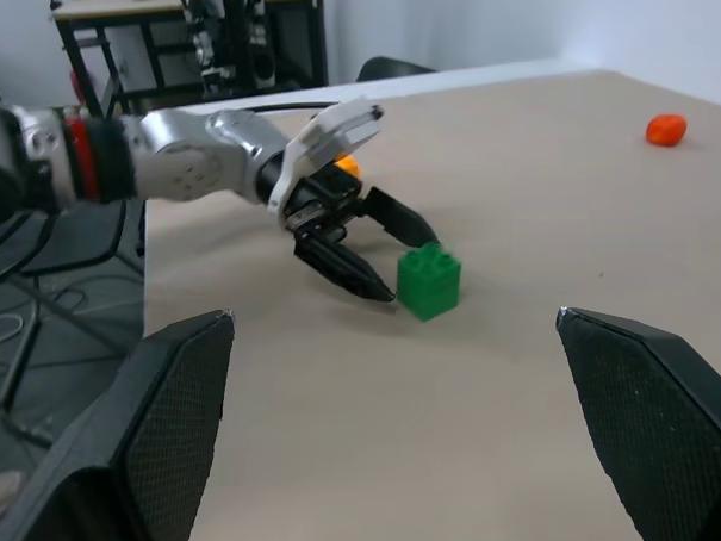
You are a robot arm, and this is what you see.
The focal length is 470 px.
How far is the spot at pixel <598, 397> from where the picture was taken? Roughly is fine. 9 centimeters from the camera.
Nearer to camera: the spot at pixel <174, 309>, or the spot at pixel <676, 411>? It looks like the spot at pixel <676, 411> is nearer.
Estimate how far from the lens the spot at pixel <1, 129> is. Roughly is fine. The camera is 28 centimeters from the spot at pixel <1, 129>.
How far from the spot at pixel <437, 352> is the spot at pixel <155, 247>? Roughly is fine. approx 26 centimeters
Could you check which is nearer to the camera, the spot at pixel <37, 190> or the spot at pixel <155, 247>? The spot at pixel <37, 190> sits closer.
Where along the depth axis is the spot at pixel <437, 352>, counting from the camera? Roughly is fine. Depth: 29 centimeters.
